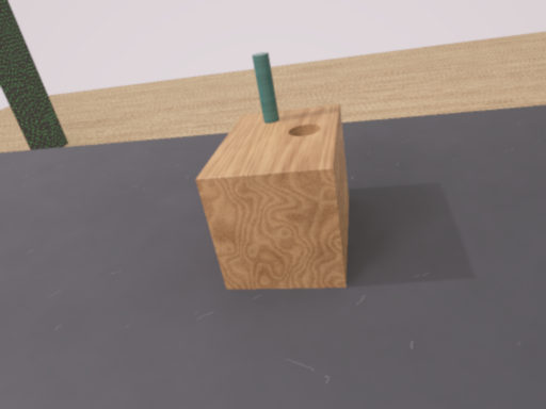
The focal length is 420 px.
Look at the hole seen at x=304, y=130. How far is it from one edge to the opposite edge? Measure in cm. approx. 1.9 centimetres
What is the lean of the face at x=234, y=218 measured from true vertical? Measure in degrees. approx. 0°
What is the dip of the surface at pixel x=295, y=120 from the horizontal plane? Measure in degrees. approx. 1°
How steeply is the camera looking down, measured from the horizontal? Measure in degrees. approx. 28°
